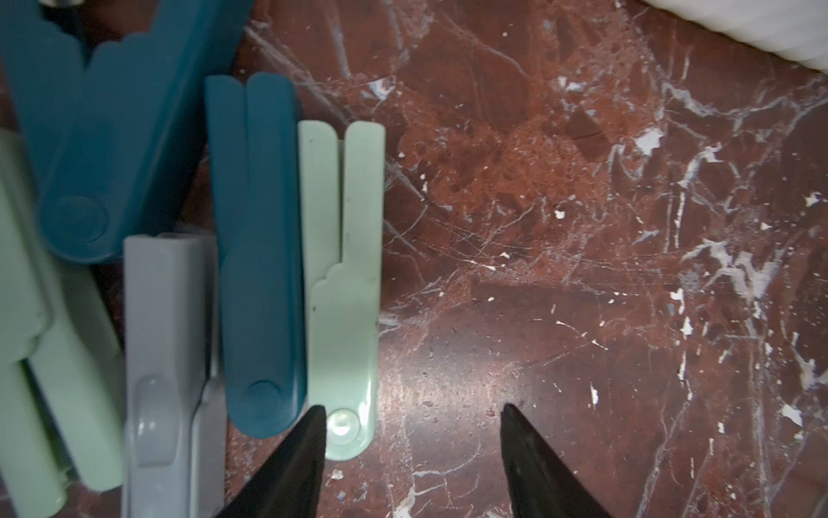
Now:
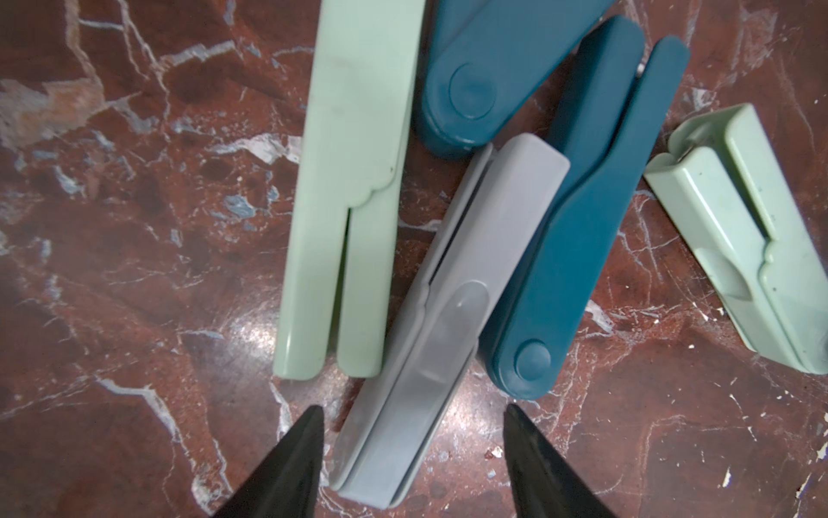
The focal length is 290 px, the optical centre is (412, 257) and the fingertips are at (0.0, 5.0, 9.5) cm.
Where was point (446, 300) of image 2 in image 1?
[133, 400]
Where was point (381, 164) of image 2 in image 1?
[27, 316]
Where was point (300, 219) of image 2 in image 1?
out of view
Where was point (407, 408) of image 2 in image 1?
[150, 500]
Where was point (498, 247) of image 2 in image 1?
[151, 337]
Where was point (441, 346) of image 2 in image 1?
[154, 434]
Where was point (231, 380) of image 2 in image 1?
out of view
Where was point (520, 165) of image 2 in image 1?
[129, 268]
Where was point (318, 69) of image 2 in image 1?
out of view
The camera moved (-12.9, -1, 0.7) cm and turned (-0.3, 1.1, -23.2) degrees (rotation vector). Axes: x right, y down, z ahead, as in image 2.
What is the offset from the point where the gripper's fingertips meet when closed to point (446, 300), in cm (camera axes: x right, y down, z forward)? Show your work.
In image 1: (133, 400)
Lens distortion: small
With the camera's turn undone = (133, 400) rotated by (0.3, -1.1, 23.2) degrees = (88, 276)
Disparity in x = 88 − 446 = -358 px
Pixels from centre = 88 − 412 = -324 px
Depth = (focal length × move right − pixels from centre × move ahead) / disparity = (290 × (-12.9) − (-324) × 0.7) / (-358) = (-3741 − (-226.8)) / (-358) = -3514.2 / (-358) = 9.8 cm
Right of the camera = (x − centre x) × depth / focal length = (446 − 412) × 9.8 / 290 = 1.1 cm
Down from the camera = (y − centre y) × depth / focal length = (300 − 257) × 9.8 / 290 = 1.5 cm
From the fingertips = (right, down, depth) − fingertips = (1.1, 1.5, 9.8) − (0.0, 5.0, 9.5) = (1.1, -3.5, 0.3) cm
Would the fingertips close on that exact spot? no
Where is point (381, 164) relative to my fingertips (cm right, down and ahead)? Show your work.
In image 1: (27, 316)
Lens distortion: small
With the camera's turn undone = (27, 316) rotated by (0.3, -1.1, 23.2) degrees = (20, 154)
Disparity in x = 20 − 381 = -361 px
Pixels from centre = 20 − 412 = -392 px
Depth = (focal length × move right − pixels from centre × move ahead) / disparity = (290 × (-12.9) − (-392) × 0.7) / (-361) = (-3741 − (-274.4)) / (-361) = -3466.6 / (-361) = 9.6 cm
Right of the camera ≈ -1.0 cm
Down from the camera ≈ -2.9 cm
From the fingertips = (right, down, depth) − fingertips = (-1.0, -2.9, 9.6) − (0.0, 5.0, 9.5) = (-1.0, -7.9, 0.1) cm
Would the fingertips close on that exact spot? no
